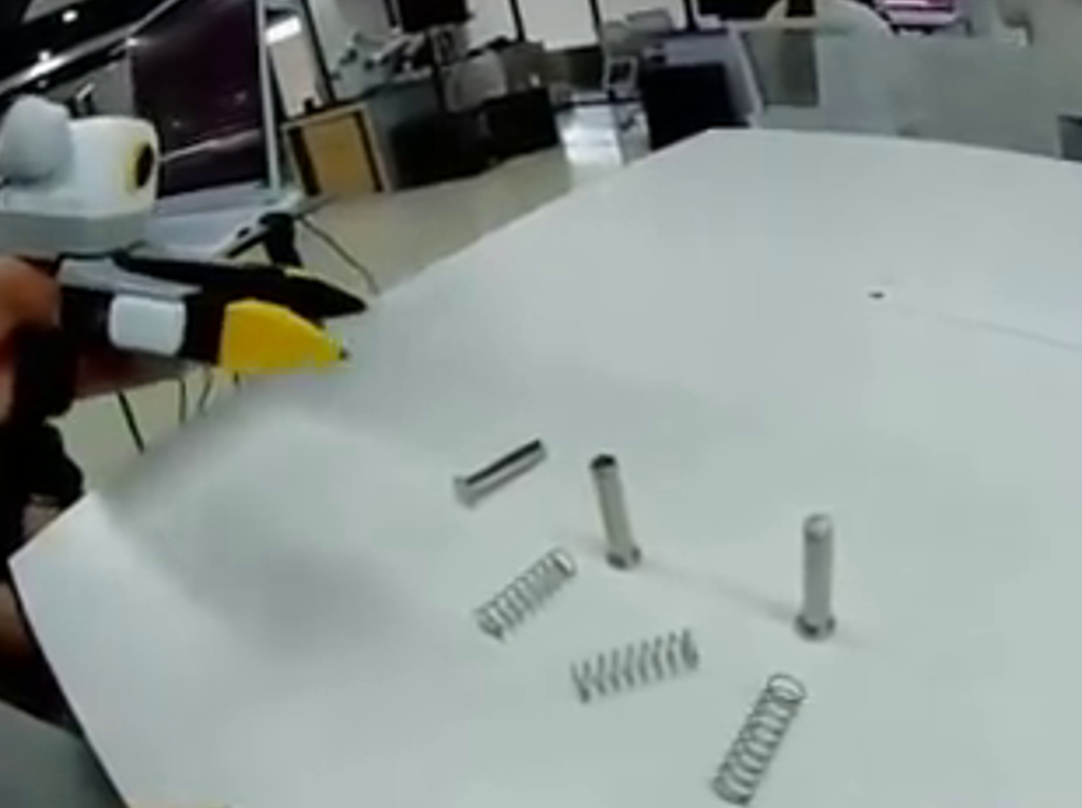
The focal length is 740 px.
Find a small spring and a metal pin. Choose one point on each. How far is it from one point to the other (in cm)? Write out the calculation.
Small spring: at (512, 606), depth ≈ 34.8 cm
Metal pin: at (604, 466), depth ≈ 32.7 cm
Difference across the image ≈ 7.7 cm
Depth difference = 34.8 - 32.7 = 2.1 cm
Straight-line distance = √(difference across the image² + depth difference²) = √(7.7² + 2.1²) = 8.0 cm
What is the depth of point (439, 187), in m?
4.59
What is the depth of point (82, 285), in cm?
24.5
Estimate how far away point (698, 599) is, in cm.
32.9
